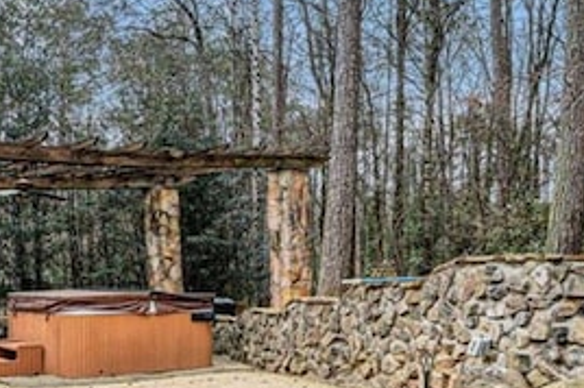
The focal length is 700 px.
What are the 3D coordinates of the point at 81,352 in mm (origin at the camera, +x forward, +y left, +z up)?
(7532, 2304, -1740)

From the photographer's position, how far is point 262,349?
28.0 ft

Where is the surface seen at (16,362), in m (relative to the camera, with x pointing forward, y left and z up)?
(7.50, 3.01, -1.85)

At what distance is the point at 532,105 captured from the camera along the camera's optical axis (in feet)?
37.5

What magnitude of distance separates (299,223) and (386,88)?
4.70m

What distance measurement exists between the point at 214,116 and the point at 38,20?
332 centimetres

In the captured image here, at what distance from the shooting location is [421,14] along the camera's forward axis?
467 inches

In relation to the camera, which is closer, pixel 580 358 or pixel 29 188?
pixel 580 358

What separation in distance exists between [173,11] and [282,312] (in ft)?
24.1

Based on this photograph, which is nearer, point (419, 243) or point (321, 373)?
point (321, 373)

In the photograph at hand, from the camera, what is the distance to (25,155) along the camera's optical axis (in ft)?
24.5

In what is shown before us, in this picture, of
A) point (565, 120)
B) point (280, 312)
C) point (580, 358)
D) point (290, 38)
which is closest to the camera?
point (580, 358)

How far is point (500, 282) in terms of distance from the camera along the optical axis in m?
5.22

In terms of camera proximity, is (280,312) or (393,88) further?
(393,88)

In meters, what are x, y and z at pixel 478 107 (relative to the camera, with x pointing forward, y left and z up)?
(11.48, -2.97, 1.32)

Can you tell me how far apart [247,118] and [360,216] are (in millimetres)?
2702

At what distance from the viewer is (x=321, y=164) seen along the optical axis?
9.08m

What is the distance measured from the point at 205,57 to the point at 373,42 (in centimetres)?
295

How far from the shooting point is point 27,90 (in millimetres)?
11342

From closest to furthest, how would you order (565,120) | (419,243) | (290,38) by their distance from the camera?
(565,120) < (419,243) < (290,38)

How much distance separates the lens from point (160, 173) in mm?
9218

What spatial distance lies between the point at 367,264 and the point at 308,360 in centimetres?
504

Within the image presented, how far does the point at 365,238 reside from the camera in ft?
42.4
